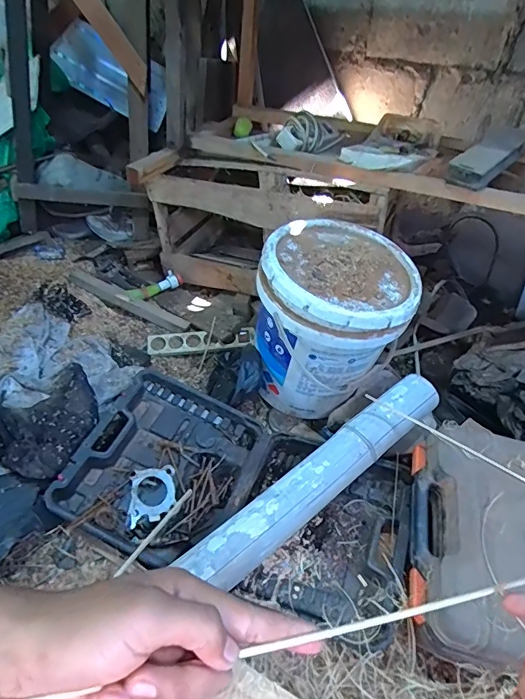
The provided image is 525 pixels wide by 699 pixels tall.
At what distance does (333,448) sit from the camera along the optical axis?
2.504 feet

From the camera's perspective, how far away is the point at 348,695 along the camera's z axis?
2.009ft

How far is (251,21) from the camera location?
114.7 centimetres

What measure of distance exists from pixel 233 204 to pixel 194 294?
0.310 metres

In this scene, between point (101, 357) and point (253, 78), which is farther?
point (253, 78)

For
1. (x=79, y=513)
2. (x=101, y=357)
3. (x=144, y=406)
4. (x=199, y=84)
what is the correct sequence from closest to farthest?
(x=79, y=513), (x=144, y=406), (x=101, y=357), (x=199, y=84)

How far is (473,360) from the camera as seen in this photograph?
1078 millimetres

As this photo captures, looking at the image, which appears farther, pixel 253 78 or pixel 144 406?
pixel 253 78

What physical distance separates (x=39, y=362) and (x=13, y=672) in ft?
2.704

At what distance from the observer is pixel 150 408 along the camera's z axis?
0.885 metres

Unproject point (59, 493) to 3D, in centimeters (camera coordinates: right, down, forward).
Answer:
(-33.4, 23.7, 73.8)

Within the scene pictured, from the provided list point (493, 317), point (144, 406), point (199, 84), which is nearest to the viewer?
point (144, 406)

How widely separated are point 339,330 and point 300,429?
30.0cm

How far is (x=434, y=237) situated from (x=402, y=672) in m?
1.158

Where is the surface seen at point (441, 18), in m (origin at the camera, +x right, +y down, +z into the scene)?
(0.459, -0.853, 1.154)

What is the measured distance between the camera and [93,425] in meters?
0.827

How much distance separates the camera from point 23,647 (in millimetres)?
205

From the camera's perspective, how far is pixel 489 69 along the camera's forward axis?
117.9 centimetres

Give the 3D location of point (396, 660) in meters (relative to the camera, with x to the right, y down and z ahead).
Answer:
(0.191, 0.445, 0.641)

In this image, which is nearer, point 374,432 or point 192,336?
point 374,432

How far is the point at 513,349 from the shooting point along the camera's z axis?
3.555 ft

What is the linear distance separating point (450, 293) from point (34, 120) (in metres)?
1.229

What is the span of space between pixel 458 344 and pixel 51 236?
1.250 meters
